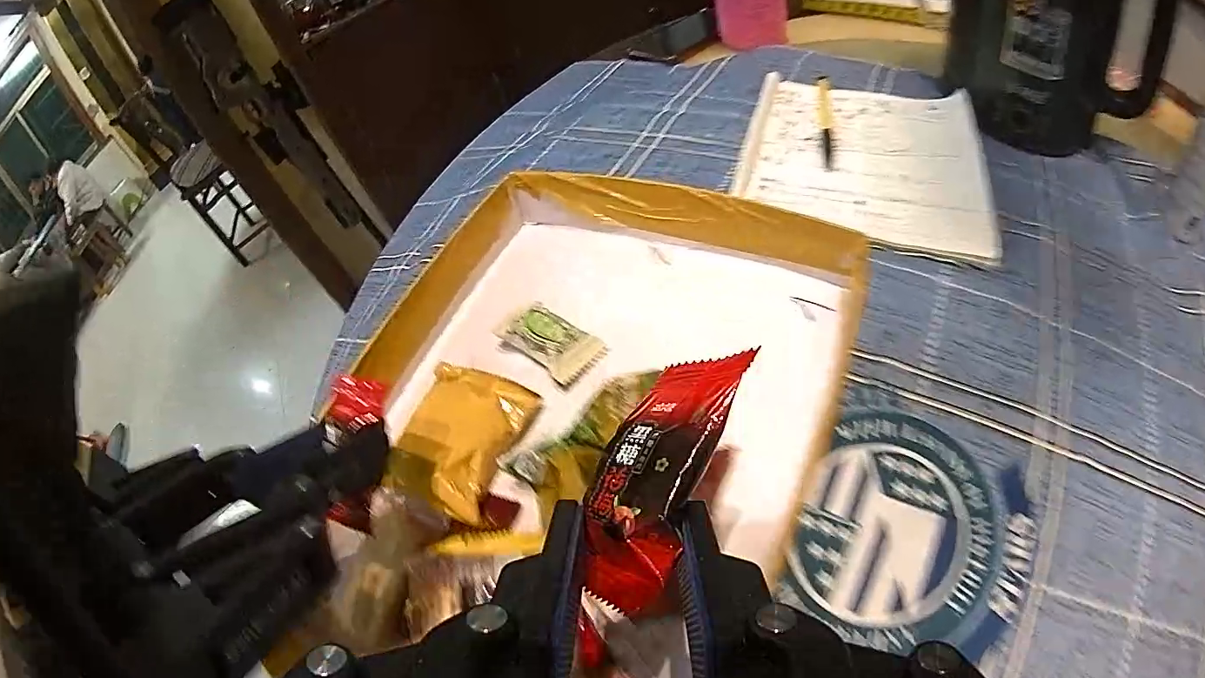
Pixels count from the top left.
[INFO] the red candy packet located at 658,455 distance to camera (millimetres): 112
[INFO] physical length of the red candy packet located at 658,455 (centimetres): 5.9
